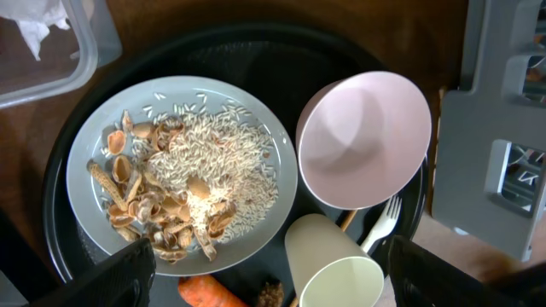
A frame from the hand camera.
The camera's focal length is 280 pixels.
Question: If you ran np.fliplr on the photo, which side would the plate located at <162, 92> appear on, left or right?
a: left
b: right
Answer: b: right

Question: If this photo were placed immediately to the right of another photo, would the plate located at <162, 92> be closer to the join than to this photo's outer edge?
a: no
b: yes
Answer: b: yes

